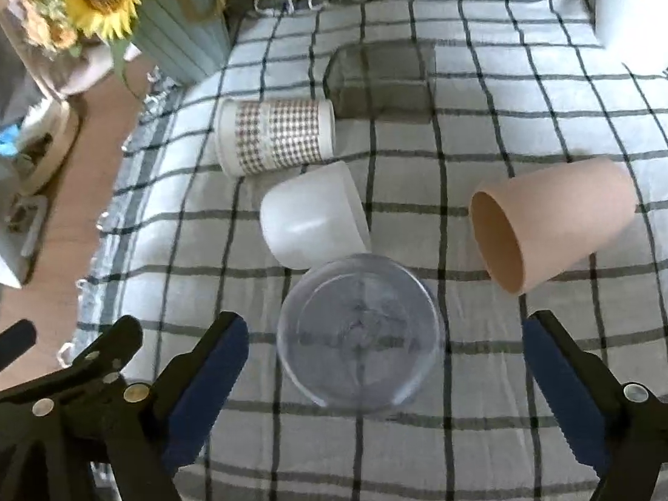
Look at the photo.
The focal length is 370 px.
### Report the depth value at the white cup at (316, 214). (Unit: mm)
237mm

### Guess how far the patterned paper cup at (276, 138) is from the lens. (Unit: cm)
28.9cm

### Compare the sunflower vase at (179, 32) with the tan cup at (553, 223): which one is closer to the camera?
the tan cup

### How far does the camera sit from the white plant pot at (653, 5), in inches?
10.3in

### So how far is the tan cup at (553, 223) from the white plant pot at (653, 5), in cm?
28.2cm

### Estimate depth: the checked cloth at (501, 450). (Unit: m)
0.203m

